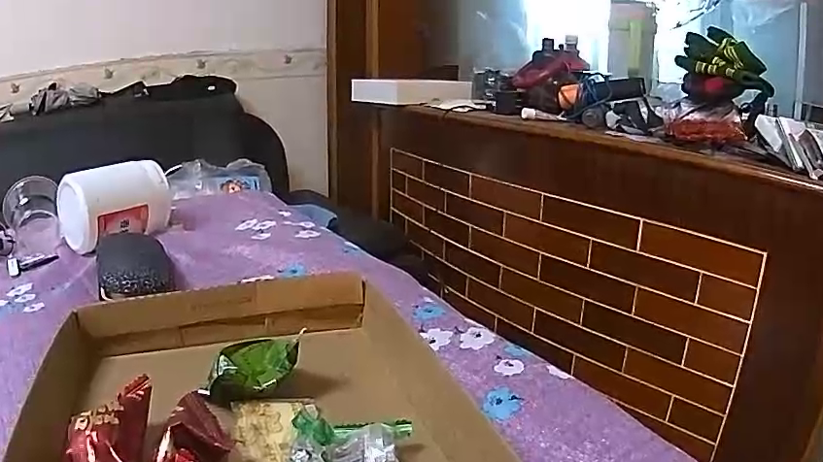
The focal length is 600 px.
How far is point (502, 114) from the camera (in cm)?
110.7
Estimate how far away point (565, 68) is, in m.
1.055
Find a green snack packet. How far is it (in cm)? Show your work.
Pixel: (247, 368)
Endpoints: (209, 378), (297, 359)
Apparent span = √((297 − 209)² + (378 − 359)²) = 90 px
Actual span ≈ 4.9 cm
Distance = focal length × actual span / apparent span = 600 × 4.9 / 90 = 32.7 cm
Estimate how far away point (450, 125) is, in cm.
120.8
